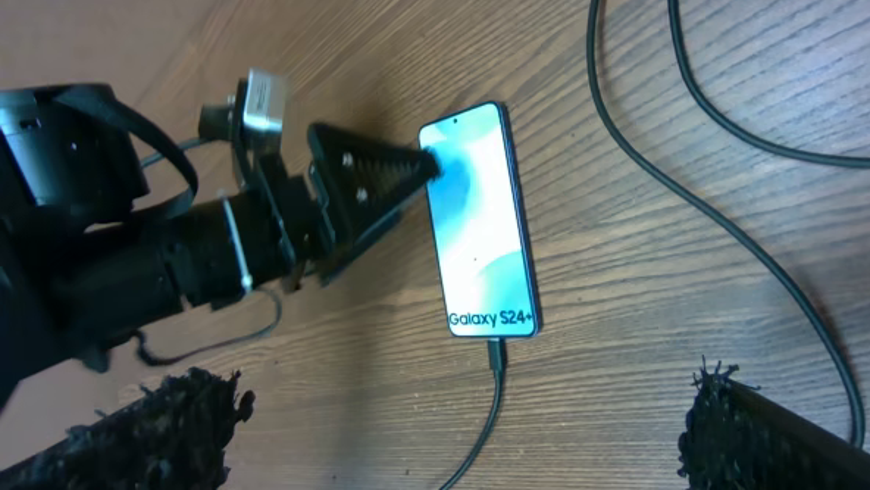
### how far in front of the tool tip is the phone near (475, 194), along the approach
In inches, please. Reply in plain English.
The approach-axis offset between the TCP and the phone near (475, 194) is 9.4 inches.

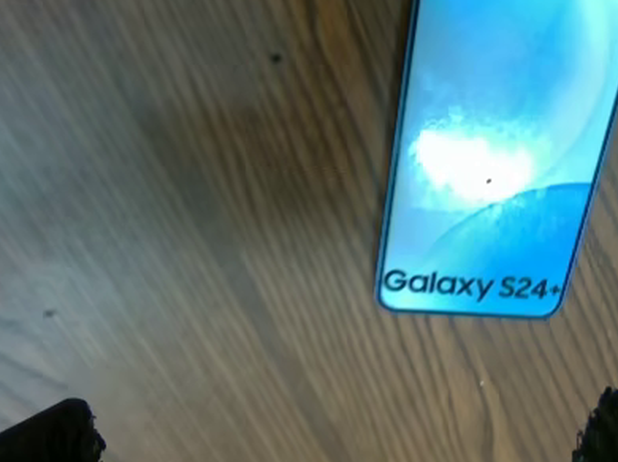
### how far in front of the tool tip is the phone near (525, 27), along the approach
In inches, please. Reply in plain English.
The approach-axis offset between the TCP and the phone near (525, 27) is 4.2 inches.

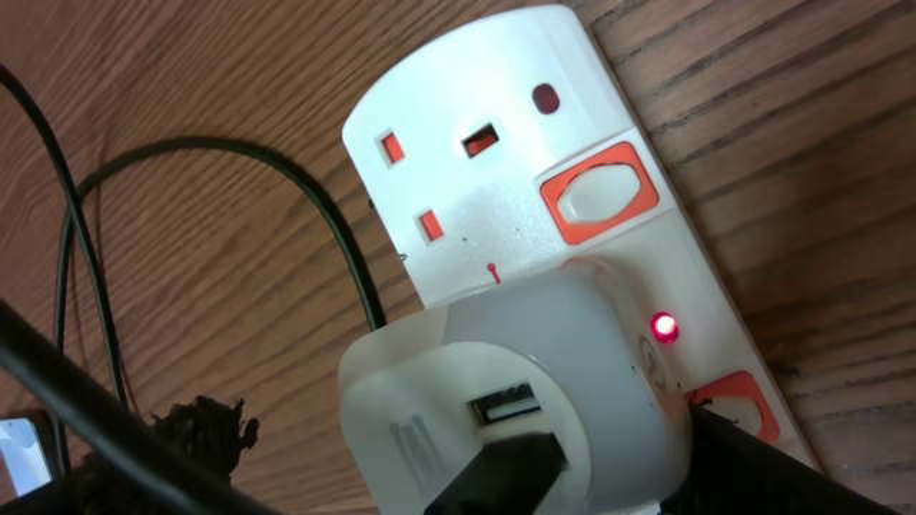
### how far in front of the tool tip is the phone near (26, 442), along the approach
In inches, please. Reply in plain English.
The approach-axis offset between the TCP and the phone near (26, 442) is 6.2 inches.

